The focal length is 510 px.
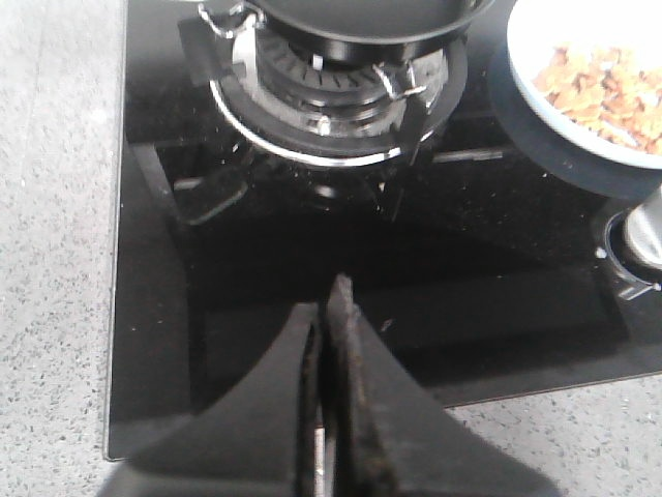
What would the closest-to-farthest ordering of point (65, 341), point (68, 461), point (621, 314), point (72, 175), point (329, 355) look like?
point (329, 355) < point (68, 461) < point (65, 341) < point (621, 314) < point (72, 175)

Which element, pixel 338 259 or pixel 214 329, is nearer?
pixel 214 329

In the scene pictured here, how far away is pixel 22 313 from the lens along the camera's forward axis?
0.278m

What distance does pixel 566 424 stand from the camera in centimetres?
26.4

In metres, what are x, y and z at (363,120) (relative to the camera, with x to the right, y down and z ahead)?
(0.021, -0.070, 0.337)

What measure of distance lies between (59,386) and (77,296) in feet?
0.160

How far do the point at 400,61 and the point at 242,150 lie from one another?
0.120m

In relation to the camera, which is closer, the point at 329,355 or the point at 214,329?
the point at 329,355

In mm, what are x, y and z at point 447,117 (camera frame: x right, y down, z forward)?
(79, -74, 349)

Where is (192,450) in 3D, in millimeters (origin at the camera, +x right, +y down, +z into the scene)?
(-16, 26, 59)

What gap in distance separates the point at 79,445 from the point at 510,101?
1.127 ft

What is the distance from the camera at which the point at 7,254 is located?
0.966 ft

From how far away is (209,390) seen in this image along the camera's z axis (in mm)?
262

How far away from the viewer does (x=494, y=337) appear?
28.4cm

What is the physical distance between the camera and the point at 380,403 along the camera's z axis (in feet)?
0.246

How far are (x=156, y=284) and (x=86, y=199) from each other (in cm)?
7.7

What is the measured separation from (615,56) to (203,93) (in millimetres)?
313

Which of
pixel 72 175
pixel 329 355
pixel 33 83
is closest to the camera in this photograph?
pixel 329 355

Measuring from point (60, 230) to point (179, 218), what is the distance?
69 mm

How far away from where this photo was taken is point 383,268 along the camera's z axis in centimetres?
30.1

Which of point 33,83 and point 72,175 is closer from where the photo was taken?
point 72,175

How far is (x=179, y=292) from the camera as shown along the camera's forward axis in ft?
0.942

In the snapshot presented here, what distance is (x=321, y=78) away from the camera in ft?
1.062
